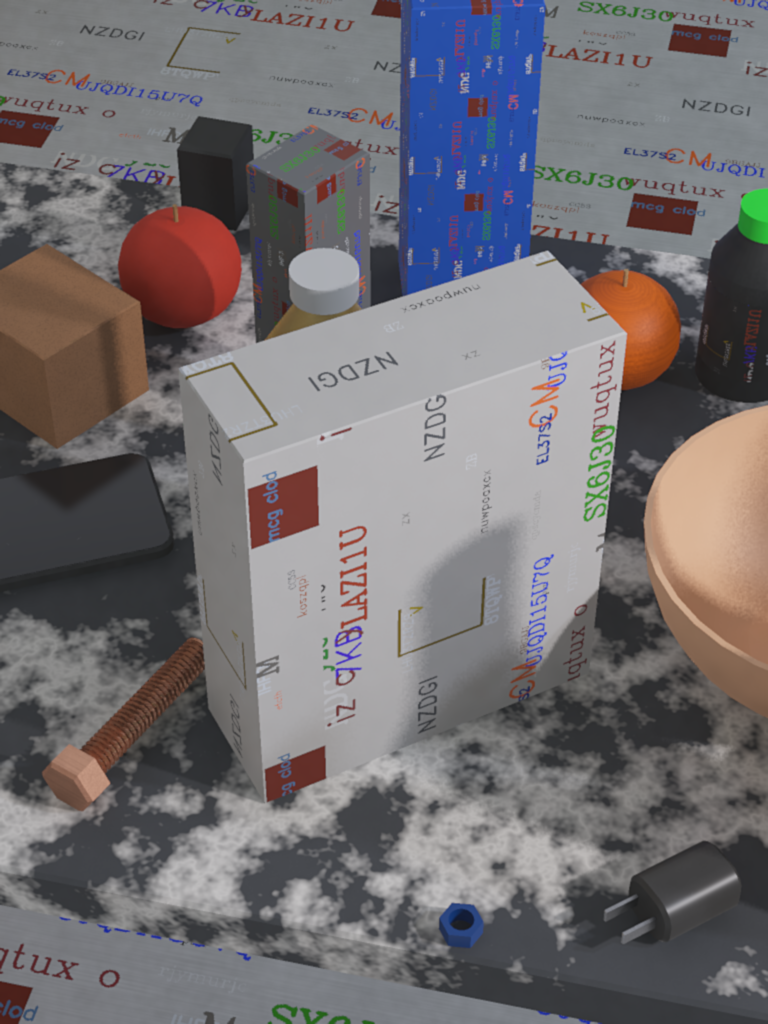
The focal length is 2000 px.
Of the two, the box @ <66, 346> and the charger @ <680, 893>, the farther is the box.
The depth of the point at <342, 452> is 76.2 centimeters.
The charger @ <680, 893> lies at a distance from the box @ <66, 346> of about 41.9 centimeters.
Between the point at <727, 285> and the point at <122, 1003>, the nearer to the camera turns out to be the point at <727, 285>.
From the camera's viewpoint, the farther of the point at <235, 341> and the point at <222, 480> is the point at <235, 341>.
